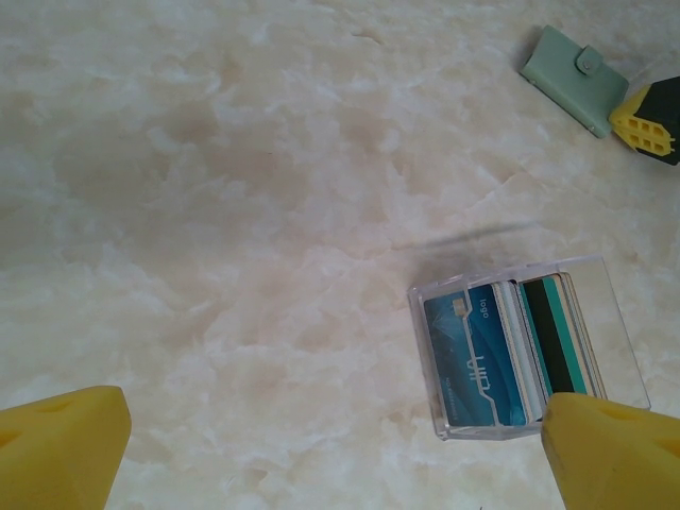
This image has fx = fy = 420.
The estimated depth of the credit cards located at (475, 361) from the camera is 0.263 m.
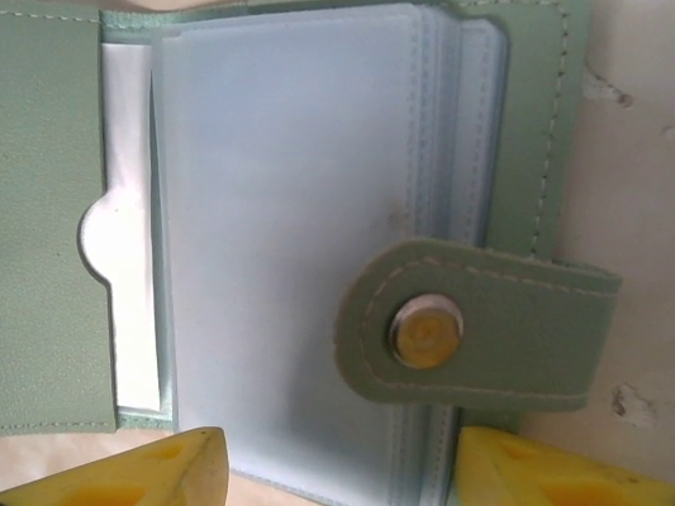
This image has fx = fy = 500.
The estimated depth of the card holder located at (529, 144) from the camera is 0.078 m.
